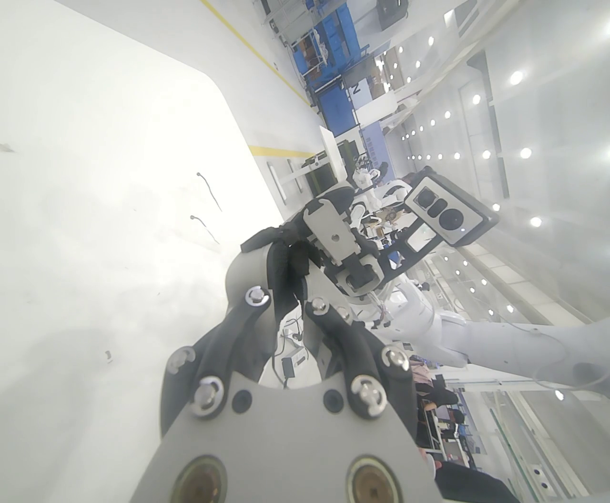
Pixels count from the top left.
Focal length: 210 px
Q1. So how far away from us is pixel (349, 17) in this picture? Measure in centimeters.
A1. approximately 437.5 cm

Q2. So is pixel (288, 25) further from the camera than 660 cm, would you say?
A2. no

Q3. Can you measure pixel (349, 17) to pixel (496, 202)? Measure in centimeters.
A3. approximately 503.7 cm

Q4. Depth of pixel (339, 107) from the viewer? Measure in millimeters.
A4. approximately 5179 mm

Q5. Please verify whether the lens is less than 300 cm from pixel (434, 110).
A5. no

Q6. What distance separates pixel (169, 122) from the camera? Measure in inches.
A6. approximately 14.8 in

